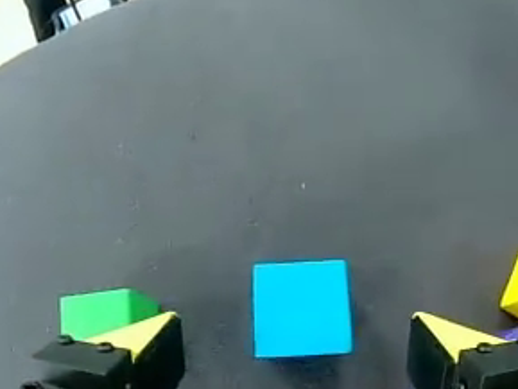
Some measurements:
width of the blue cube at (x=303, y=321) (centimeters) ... 2.9
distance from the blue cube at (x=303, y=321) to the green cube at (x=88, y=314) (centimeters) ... 7.3
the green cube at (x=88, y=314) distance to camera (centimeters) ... 10.7
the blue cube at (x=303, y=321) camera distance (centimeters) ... 11.1
